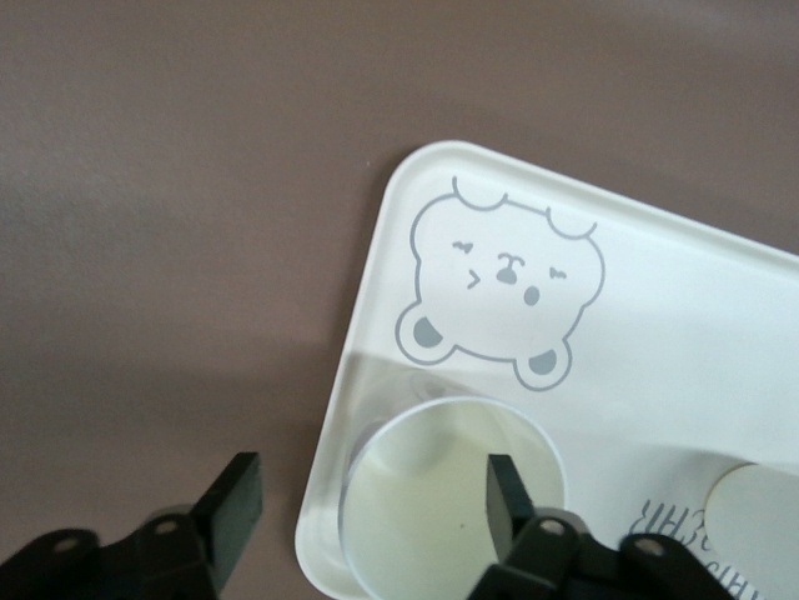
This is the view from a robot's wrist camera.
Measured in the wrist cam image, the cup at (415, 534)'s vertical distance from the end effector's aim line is 34mm down.
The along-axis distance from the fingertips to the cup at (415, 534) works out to 30mm.
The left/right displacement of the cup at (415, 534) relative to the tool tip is 15mm to the right.
